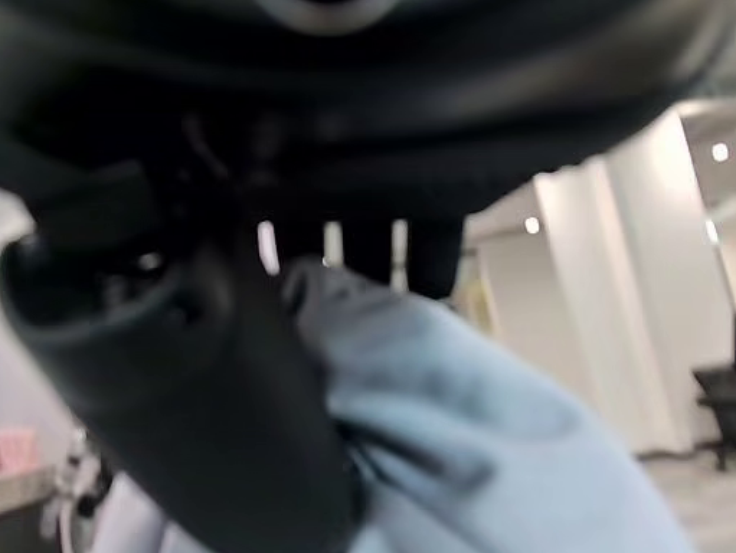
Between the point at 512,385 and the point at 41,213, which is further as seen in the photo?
the point at 512,385

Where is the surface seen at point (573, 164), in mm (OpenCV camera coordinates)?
(35, -19, 77)

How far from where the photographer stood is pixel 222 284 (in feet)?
0.18

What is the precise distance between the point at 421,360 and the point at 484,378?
0.01 m

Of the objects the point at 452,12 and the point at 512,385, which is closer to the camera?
the point at 452,12

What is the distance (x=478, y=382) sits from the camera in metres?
0.07

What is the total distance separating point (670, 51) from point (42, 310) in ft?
0.29

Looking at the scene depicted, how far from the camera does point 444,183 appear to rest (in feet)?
0.23

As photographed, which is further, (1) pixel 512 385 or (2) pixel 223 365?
(1) pixel 512 385

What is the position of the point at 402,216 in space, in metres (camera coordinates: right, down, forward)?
(0.006, -0.010, 0.079)

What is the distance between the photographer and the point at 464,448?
0.223 ft

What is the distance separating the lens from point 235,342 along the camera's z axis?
55 mm

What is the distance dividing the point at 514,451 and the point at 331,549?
0.03m

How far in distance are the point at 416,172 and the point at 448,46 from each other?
0.057ft

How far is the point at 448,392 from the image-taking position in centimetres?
7.4

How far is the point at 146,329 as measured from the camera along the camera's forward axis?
2.01 inches

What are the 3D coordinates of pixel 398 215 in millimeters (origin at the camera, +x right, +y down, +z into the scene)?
(5, -11, 78)

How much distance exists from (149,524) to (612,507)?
0.253ft

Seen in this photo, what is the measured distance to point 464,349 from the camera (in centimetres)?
7.8

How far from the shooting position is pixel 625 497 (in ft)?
0.22
